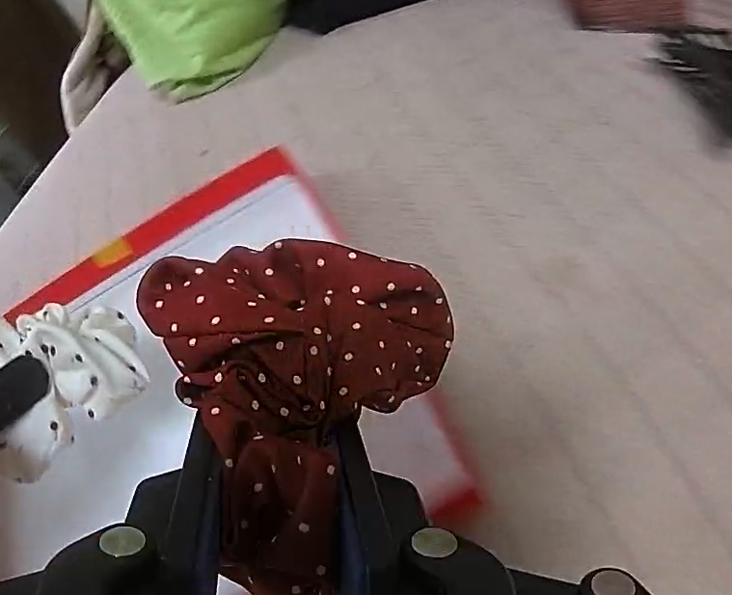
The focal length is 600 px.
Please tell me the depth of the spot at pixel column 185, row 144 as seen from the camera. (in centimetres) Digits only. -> 47.1
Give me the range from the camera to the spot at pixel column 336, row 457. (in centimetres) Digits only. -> 10.7
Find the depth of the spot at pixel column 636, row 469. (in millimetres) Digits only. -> 203
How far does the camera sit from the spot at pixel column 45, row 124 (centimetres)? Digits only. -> 89.7
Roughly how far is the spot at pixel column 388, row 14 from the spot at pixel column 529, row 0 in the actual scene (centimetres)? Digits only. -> 12.3
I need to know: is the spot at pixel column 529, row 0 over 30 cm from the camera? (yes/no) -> yes
